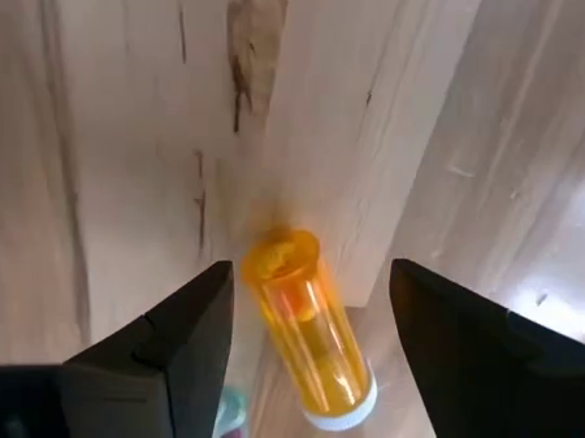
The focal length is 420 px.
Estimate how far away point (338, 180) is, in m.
0.12
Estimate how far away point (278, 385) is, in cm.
16.2
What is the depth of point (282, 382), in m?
0.16
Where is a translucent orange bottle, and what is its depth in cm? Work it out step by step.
Position in the image: (308, 328)
Opposite edges: (268, 231), (350, 410)
Apparent size = √((350 - 268)² + (410 - 231)²) = 197 px
Actual size ≈ 6.1 cm
Depth = focal length · actual size / apparent size = 420 · 6.1 / 197 = 13.0 cm
